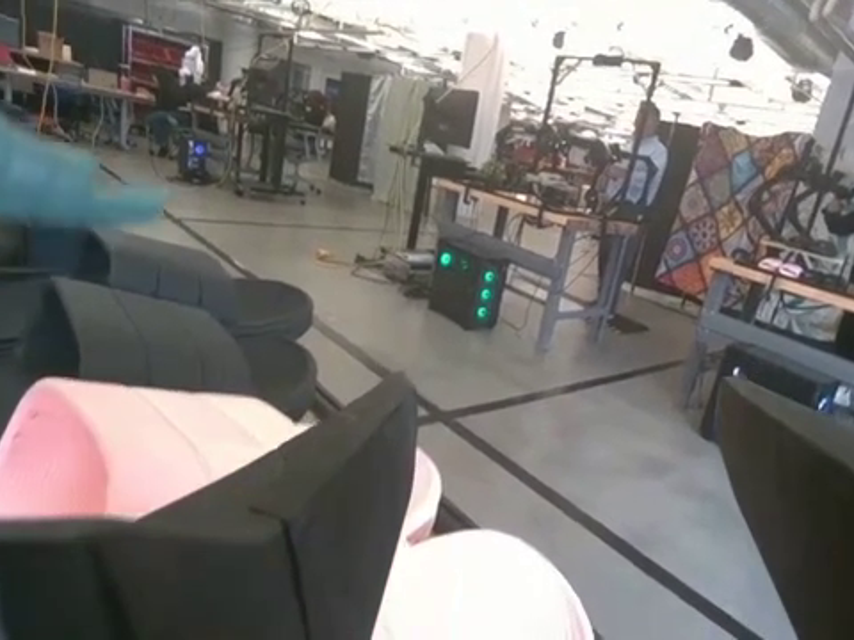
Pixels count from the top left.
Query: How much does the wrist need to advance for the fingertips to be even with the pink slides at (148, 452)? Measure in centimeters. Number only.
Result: 3.8
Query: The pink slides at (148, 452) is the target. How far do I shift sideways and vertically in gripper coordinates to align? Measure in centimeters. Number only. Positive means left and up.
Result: [11.1, -3.4]
